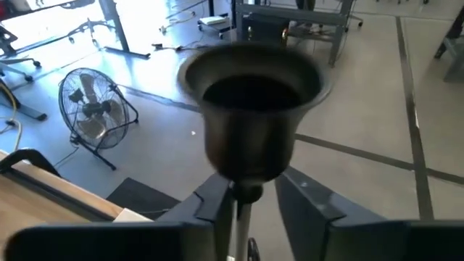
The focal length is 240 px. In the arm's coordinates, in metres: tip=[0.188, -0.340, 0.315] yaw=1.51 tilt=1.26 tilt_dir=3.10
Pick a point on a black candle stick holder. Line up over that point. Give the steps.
Black candle stick holder: at (249, 119)
Where the gripper would land: (259, 170)
Gap right in the image ≈ -0.005 m
Gap up in the image ≈ -0.023 m, ignoring height (the point only appears above the landing spot because of the viewpoint)
Image right, in the arm's axes = (cos(yaw), sin(yaw)) = (cos(1.51), sin(1.51)) = (0.061, 0.998)
Image up, in the arm's axes = (-sin(yaw), cos(yaw)) = (-0.998, 0.061)
Move = gap right * image right + gap up * image up = -0.005 * (0.061, 0.998) + (-0.023) * (-0.998, 0.061) = (0.023, -0.006) m
Target = tip + move = (0.188, -0.340) + (0.023, -0.006) = (0.211, -0.346) m
Distance to move = sqrt(0.023^2 + (-0.006)^2) = 0.024 m
Already lined up (within 0.02 m)? 0.024 >= 0.02, so no
